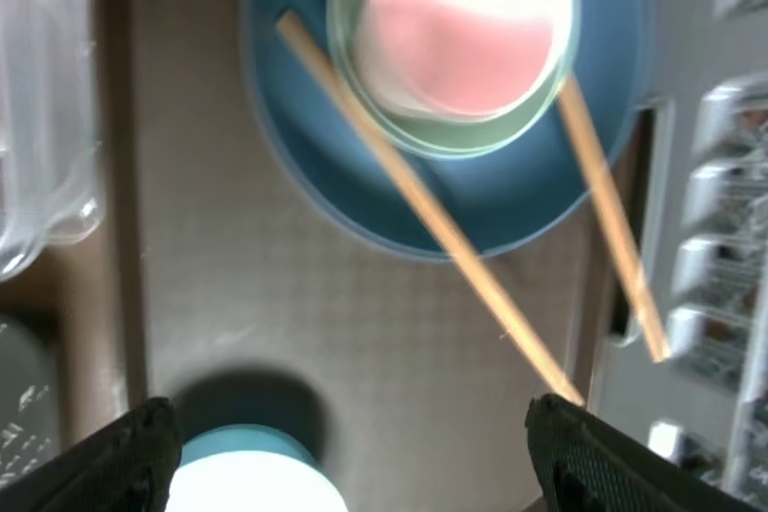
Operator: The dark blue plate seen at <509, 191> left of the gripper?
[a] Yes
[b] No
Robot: [b]
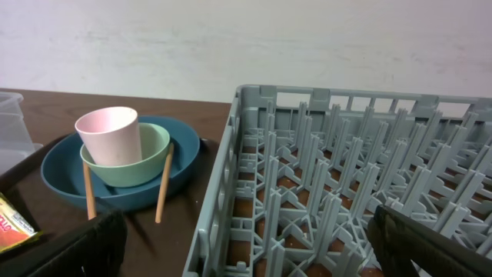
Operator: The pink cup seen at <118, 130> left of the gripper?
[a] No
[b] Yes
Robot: [b]
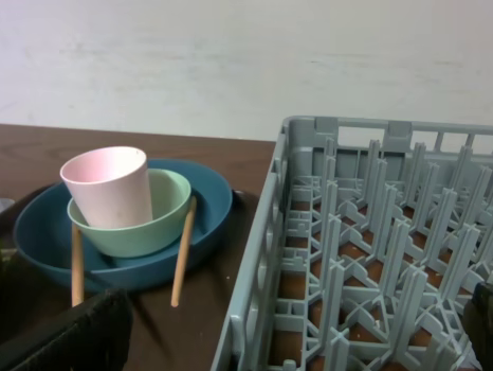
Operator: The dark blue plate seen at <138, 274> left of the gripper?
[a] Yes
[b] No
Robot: [a]
